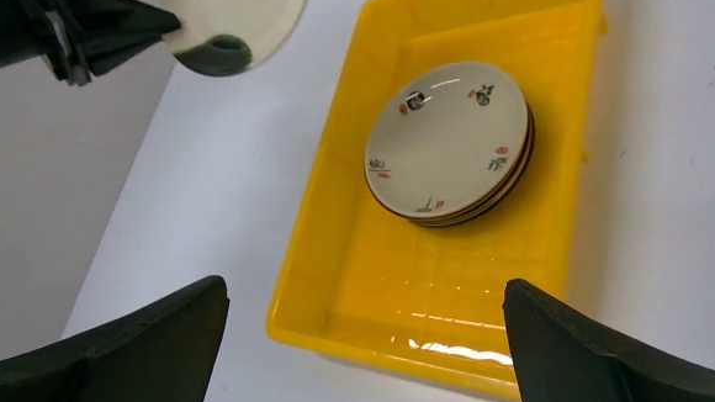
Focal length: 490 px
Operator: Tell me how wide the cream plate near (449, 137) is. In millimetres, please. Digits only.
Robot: 151
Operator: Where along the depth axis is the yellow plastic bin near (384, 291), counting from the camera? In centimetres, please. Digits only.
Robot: 44.3
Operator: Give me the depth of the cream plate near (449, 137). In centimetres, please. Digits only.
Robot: 43.5
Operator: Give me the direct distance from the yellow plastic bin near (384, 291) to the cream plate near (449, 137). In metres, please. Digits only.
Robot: 0.151
